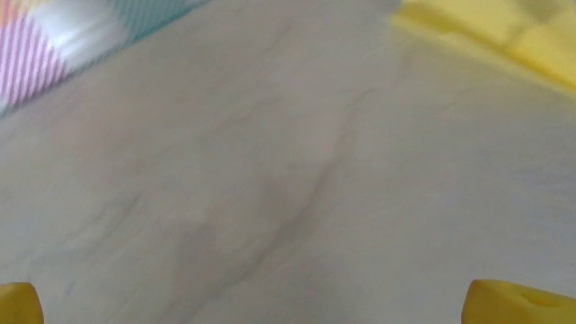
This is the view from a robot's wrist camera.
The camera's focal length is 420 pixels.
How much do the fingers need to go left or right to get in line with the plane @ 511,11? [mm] right by 184
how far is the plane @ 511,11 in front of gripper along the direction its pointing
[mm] 234
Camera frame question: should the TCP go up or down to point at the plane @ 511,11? up
